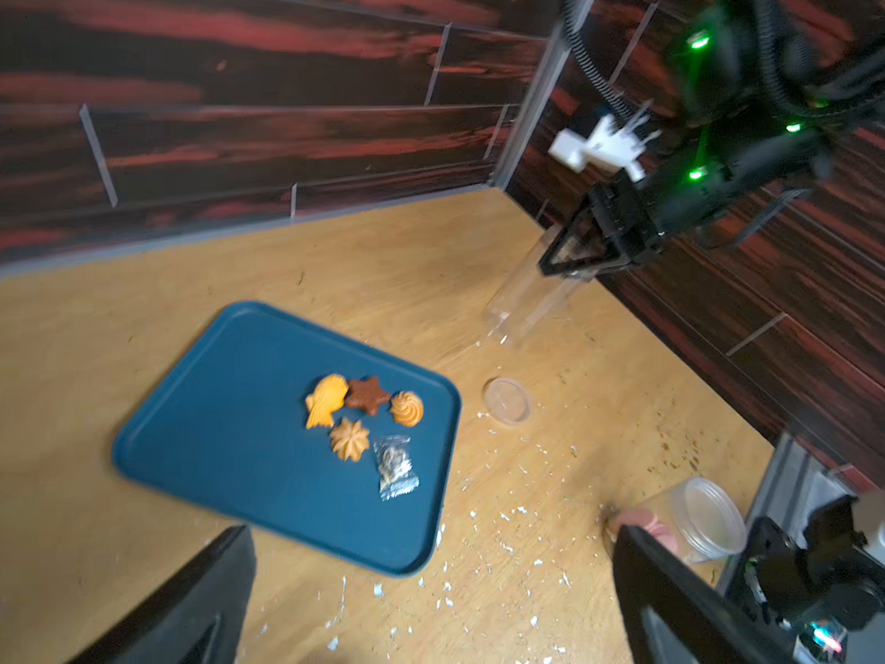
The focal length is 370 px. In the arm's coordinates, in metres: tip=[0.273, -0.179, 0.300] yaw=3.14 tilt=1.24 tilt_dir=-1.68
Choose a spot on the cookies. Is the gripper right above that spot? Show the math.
Cookies: at (367, 394)
Going straight down, the gripper lands at: (322, 658)
Error right in the picture ≈ 0.010 m
Error up in the picture ≈ 0.218 m
Picture right, in the arm's axes = (cos(yaw), sin(yaw)) = (cos(3.14), sin(3.14)) = (-1.000, 0.002)
Picture up, in the arm's axes = (-sin(yaw), cos(yaw)) = (-0.002, -1.000)
Move = error right * picture right + error up * picture up = 0.010 * (-1.000, 0.002) + 0.218 * (-0.002, -1.000) = (-0.010, -0.218) m
Goal = tip + move = (0.273, -0.179) + (-0.010, -0.218) = (0.263, -0.397) m
Length of the move = sqrt((-0.010)^2 + (-0.218)^2) = 0.218 m
Lined up (within 0.02 m)? 0.218 >= 0.02, so no
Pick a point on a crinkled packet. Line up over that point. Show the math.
Crinkled packet: at (396, 468)
Going straight down, the gripper lands at: (322, 658)
Error right in the picture ≈ 0.049 m
Error up in the picture ≈ 0.144 m
Picture right, in the arm's axes = (cos(yaw), sin(yaw)) = (cos(3.14), sin(3.14)) = (-1.000, 0.002)
Picture up, in the arm's axes = (-sin(yaw), cos(yaw)) = (-0.002, -1.000)
Move = error right * picture right + error up * picture up = 0.049 * (-1.000, 0.002) + 0.144 * (-0.002, -1.000) = (-0.049, -0.144) m
Goal = tip + move = (0.273, -0.179) + (-0.049, -0.144) = (0.224, -0.323) m
Length of the move = sqrt((-0.049)^2 + (-0.144)^2) = 0.152 m
Lined up already (within 0.02 m)? 0.152 >= 0.02, so no
